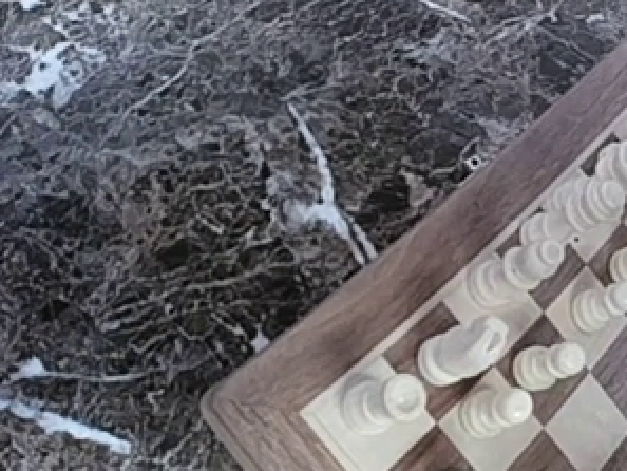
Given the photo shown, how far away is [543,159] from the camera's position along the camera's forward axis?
283 mm

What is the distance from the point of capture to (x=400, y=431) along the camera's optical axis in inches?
9.03

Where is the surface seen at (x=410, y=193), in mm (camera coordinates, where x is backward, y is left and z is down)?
(-289, -39, -17)

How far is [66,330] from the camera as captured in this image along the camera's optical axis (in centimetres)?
23.2

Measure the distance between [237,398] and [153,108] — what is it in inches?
4.56

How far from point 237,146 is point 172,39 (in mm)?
53

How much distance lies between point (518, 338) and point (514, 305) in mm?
13

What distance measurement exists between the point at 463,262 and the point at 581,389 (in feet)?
0.22

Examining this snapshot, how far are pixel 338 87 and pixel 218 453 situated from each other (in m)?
0.15

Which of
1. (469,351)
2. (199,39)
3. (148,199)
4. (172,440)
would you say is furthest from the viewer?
(199,39)

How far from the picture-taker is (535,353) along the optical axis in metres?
0.24

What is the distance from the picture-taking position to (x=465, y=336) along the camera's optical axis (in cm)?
21.5

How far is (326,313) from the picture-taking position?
0.23m

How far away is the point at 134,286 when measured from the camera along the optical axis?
0.800 ft

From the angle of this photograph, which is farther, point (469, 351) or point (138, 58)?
point (138, 58)

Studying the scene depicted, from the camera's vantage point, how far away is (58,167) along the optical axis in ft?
0.81

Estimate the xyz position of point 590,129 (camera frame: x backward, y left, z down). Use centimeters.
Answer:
(-29.8, -12.1, -4.4)

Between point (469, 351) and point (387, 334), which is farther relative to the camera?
point (387, 334)

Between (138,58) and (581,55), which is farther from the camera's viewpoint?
(581,55)

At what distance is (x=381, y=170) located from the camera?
0.946ft

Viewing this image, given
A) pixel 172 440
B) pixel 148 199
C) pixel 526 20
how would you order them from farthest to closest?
pixel 526 20
pixel 148 199
pixel 172 440

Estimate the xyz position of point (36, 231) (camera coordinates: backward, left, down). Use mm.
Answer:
(-239, 96, 0)

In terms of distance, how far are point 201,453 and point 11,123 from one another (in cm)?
13.6
